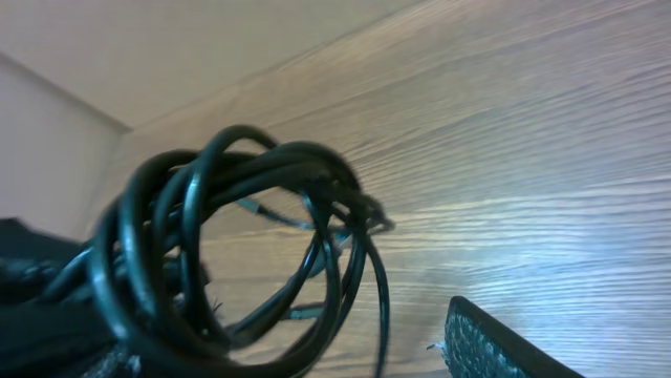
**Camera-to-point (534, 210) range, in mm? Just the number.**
347

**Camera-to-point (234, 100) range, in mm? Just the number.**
757

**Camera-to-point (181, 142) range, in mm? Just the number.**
807

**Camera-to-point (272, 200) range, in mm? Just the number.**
558

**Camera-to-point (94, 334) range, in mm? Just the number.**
82

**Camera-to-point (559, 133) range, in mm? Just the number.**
366

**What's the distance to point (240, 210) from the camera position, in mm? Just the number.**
588

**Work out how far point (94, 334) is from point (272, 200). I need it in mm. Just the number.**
477

